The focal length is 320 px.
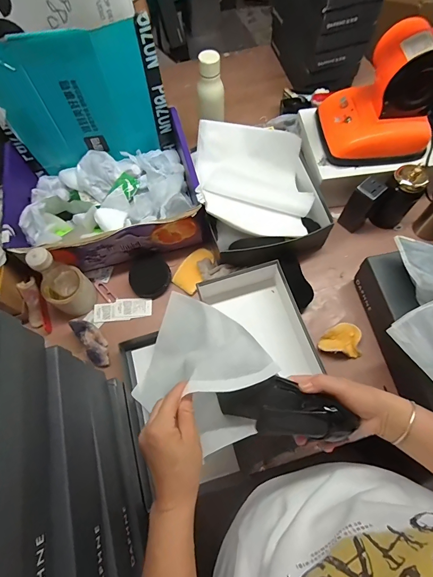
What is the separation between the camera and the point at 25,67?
0.602 metres

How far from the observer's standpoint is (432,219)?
0.713 meters

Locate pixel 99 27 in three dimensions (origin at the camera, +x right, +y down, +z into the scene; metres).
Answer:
(-0.205, -0.456, 0.560)

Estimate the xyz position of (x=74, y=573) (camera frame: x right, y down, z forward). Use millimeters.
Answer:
(-139, 279, 313)

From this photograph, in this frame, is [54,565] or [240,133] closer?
[54,565]

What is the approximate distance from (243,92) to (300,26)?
0.265 m

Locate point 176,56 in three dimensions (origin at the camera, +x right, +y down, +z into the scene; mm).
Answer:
(-256, -1477, 2039)

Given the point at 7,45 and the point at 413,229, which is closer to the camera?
the point at 7,45

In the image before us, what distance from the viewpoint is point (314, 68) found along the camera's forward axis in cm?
85.9

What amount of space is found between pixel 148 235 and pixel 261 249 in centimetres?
24.3

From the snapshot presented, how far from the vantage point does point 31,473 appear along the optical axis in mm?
310

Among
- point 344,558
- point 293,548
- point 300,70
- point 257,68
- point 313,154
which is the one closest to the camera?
point 344,558

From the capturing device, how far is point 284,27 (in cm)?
91.6

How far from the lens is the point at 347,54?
2.752 ft

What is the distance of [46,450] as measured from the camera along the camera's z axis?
344 mm

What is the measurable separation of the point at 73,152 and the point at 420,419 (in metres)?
0.857

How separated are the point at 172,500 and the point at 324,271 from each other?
56.5cm

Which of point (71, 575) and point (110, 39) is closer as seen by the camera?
point (71, 575)

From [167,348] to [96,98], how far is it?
0.541m

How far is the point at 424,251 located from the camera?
1.851ft

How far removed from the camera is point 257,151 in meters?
0.763

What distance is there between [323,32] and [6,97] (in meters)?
0.726

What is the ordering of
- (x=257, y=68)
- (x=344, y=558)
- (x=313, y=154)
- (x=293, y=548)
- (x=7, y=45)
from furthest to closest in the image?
(x=257, y=68), (x=313, y=154), (x=7, y=45), (x=293, y=548), (x=344, y=558)
